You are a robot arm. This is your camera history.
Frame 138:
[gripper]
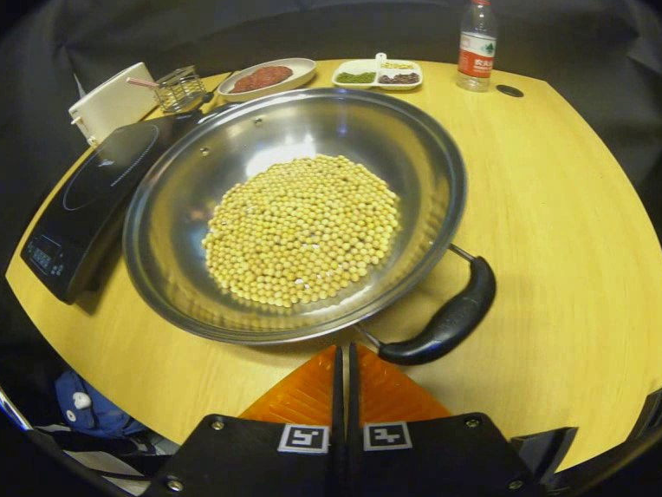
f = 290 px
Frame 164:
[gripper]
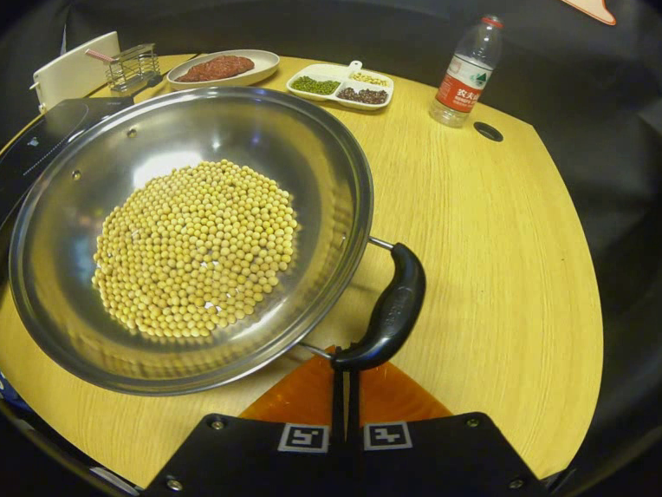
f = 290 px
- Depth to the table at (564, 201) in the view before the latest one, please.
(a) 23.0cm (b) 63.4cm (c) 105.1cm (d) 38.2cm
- (a)
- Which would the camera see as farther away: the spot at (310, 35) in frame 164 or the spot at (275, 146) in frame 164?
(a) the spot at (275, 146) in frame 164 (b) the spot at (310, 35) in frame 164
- (b)
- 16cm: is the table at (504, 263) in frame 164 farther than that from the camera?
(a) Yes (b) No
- (a)
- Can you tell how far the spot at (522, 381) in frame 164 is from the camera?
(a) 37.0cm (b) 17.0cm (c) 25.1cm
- (b)
